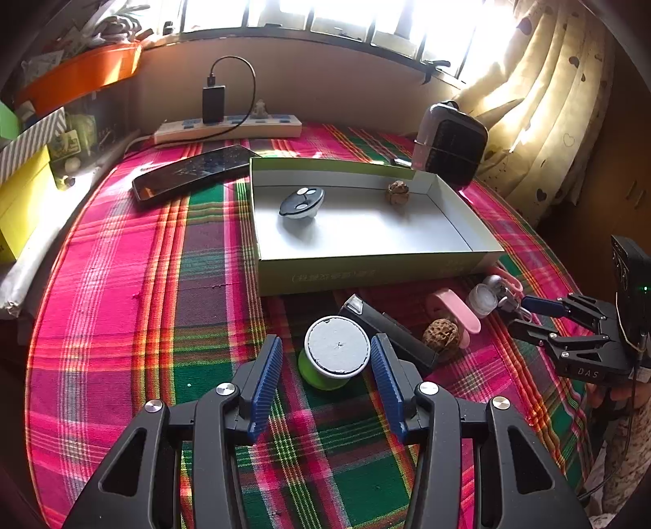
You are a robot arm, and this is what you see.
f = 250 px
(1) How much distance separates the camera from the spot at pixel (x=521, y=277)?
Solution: 0.257 meters
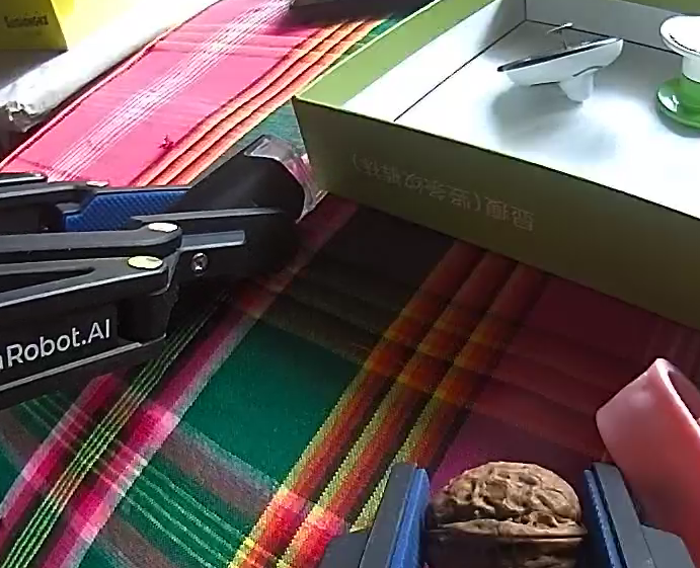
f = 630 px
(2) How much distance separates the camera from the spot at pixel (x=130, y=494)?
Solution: 0.148 meters
